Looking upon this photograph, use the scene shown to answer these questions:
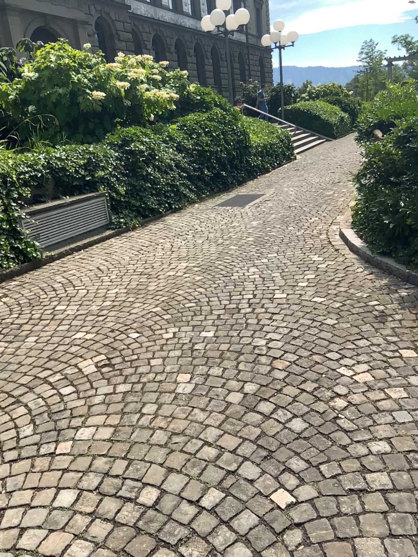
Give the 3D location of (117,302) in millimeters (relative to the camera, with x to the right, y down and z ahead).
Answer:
(-814, 271, 4180)

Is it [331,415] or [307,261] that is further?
[307,261]

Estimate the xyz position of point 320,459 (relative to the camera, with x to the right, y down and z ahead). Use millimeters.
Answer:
(484, 808, 2008)

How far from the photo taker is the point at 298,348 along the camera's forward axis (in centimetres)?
298

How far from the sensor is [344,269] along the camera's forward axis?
4.33 meters

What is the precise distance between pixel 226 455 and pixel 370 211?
3.27 m

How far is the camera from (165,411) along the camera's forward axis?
2.46 metres

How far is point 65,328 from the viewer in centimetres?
367

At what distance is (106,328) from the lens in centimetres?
359

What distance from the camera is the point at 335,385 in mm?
2533

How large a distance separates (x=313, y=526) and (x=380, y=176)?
378 cm

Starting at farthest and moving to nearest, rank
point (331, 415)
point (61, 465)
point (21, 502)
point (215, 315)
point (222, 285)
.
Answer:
point (222, 285)
point (215, 315)
point (331, 415)
point (61, 465)
point (21, 502)

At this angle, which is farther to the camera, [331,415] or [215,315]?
[215,315]

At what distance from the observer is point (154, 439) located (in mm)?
2244

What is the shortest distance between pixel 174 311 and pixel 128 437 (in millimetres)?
1597

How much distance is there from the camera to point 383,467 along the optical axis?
192 centimetres

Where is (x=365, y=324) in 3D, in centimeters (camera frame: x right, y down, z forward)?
(109, 36, 322)

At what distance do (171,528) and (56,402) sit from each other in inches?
45.7

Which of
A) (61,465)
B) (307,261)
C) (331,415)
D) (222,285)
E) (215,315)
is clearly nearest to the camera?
(61,465)

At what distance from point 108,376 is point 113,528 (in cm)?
116

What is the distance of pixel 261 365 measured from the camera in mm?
2811

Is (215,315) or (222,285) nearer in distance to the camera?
(215,315)

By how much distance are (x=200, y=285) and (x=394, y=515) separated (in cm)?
288
